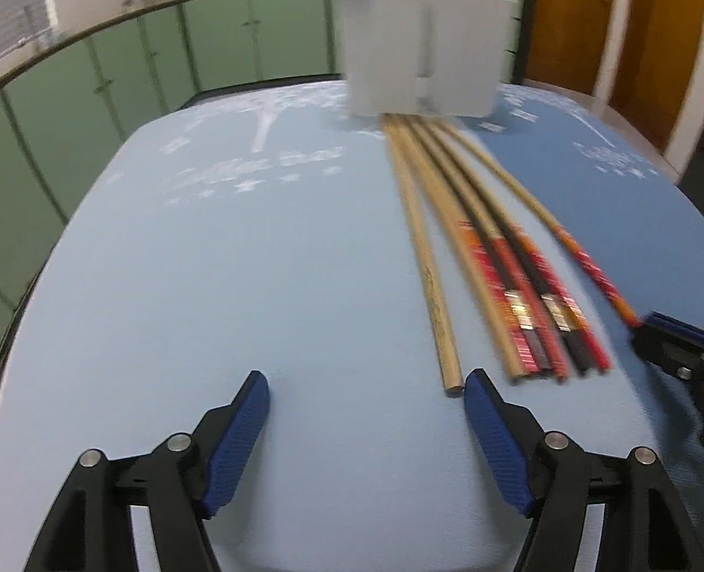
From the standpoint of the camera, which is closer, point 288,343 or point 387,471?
point 387,471

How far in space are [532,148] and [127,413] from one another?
320 mm

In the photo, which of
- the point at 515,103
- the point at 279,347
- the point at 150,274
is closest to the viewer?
the point at 279,347

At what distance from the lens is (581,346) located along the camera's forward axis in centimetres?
11.9

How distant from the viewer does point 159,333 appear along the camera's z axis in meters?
0.14

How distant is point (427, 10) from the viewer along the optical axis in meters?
0.19

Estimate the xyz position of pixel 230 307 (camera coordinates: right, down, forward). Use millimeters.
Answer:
(-56, 10, 146)

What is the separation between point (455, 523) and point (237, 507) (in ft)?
0.24

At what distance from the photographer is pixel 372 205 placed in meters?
0.18

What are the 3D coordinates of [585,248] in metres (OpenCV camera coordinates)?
(0.134, -0.022, 0.158)

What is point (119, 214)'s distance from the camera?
7.98 inches

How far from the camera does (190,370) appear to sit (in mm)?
127

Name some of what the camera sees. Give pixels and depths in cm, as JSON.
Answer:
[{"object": "holder", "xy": [420, 52], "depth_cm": 22.0}, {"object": "plain wooden chopstick", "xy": [435, 297], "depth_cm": 14.1}]

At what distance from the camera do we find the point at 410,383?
12.0 cm

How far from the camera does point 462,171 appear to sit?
202 millimetres

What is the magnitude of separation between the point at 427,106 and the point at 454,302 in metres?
0.22

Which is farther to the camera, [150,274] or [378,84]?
[378,84]

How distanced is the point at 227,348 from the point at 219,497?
0.08m
